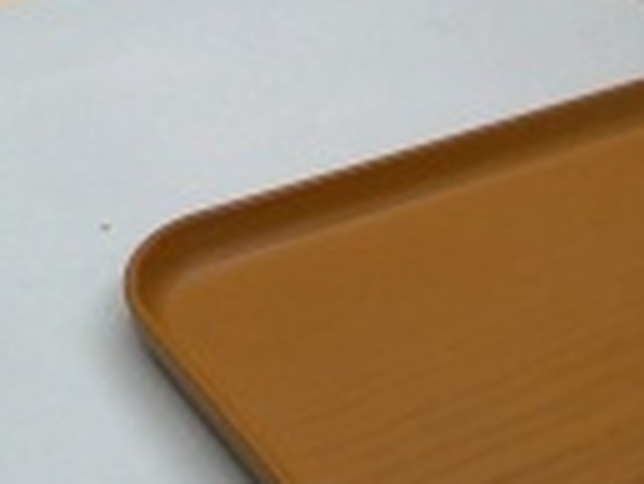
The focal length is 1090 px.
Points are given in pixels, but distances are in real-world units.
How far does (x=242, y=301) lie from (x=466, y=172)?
3.68 inches

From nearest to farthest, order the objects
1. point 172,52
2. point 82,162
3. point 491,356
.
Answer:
point 491,356
point 82,162
point 172,52

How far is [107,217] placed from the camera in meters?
0.319

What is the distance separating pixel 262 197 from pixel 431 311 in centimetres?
5.6

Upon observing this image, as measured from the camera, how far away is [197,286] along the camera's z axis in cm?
28.6

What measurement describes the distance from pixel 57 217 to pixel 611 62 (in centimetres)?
22.9

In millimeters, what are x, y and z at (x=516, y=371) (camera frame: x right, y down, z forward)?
(43, 29, 265)

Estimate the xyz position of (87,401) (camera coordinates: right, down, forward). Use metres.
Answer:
(-0.054, 0.036, 0.250)

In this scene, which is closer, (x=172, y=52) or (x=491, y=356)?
(x=491, y=356)

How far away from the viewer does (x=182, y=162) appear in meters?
0.349

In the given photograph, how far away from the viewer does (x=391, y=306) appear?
284mm

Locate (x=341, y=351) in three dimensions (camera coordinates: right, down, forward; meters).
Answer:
(0.004, 0.025, 0.267)

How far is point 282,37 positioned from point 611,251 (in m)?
0.184

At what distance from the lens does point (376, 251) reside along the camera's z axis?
30.6 cm

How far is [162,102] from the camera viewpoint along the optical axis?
0.388 m

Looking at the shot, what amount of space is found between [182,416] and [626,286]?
12.2 centimetres

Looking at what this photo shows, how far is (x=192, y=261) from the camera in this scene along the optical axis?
0.953ft

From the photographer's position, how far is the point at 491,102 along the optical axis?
39.7 centimetres

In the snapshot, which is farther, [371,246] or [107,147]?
[107,147]

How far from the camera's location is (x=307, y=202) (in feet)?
1.019

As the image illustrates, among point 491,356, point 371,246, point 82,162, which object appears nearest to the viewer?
point 491,356

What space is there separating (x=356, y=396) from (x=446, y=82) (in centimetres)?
18.5
